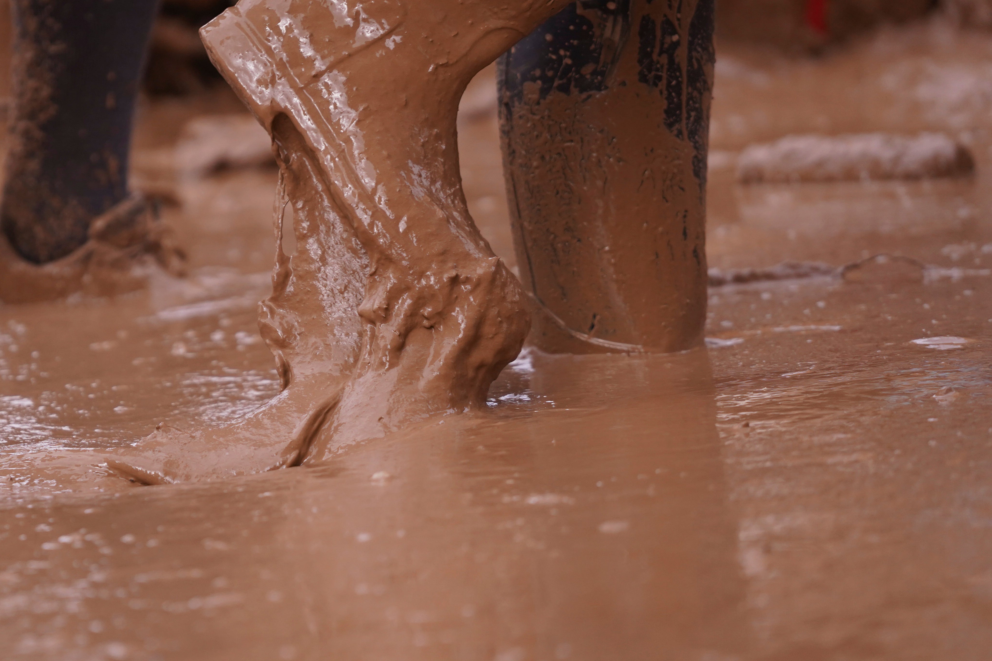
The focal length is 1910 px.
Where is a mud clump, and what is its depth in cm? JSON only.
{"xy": [855, 159], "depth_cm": 163.3}
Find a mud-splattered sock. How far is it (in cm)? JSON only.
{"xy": [76, 48], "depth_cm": 133.6}
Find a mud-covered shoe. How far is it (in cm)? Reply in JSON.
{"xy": [72, 274], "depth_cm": 135.0}
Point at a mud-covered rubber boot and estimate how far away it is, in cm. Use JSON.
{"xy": [615, 154], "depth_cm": 103.0}
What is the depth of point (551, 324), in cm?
105.4
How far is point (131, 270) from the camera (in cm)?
136.5
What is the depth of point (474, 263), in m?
0.936
